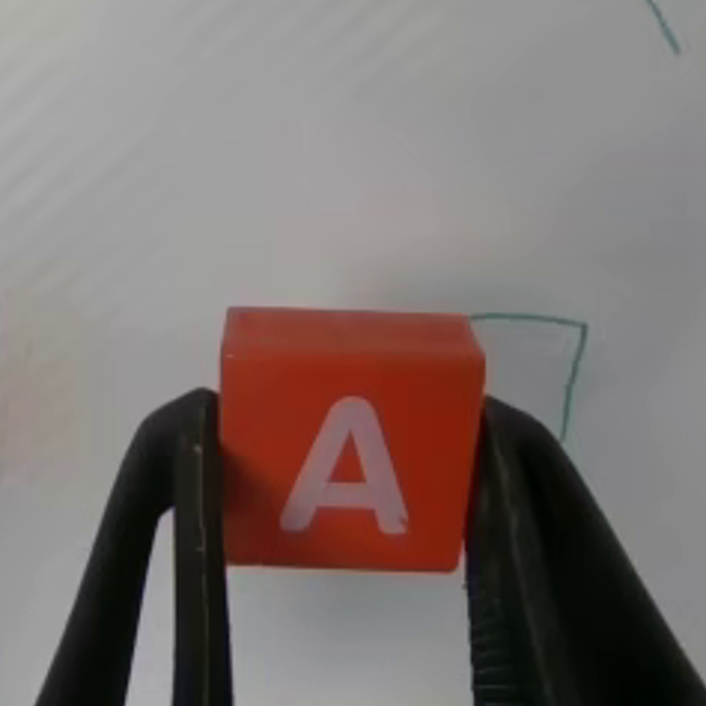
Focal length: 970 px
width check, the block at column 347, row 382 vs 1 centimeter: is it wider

Yes

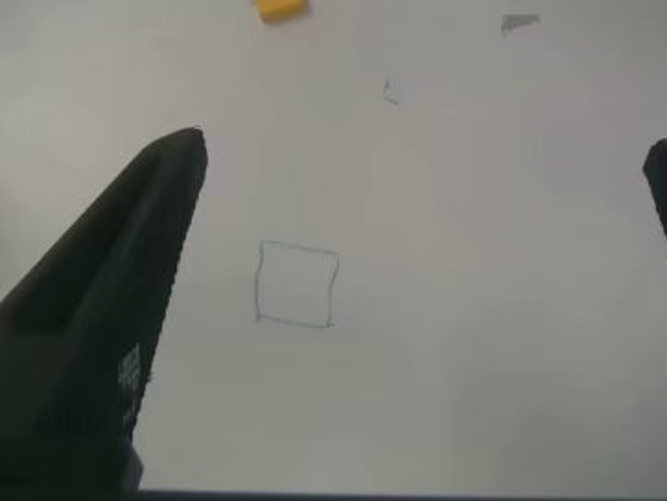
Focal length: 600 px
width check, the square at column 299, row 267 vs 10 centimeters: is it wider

No

